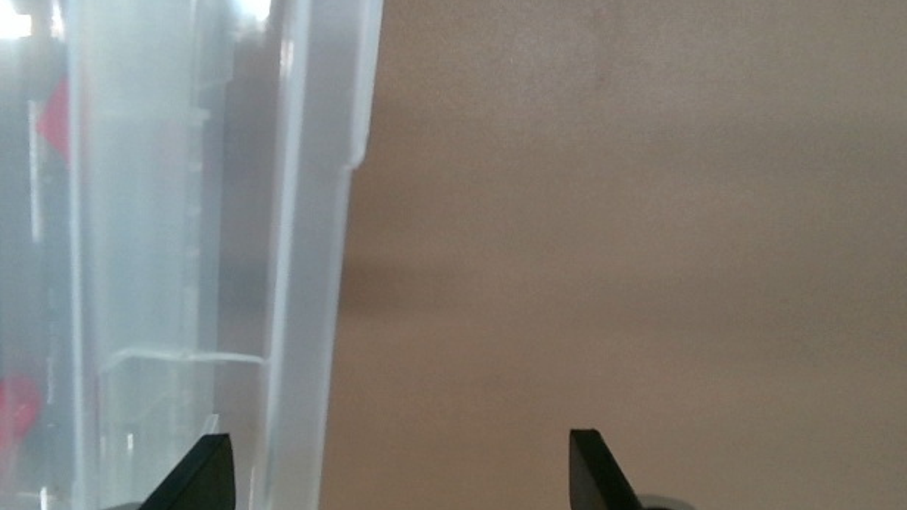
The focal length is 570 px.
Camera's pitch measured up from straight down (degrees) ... 18
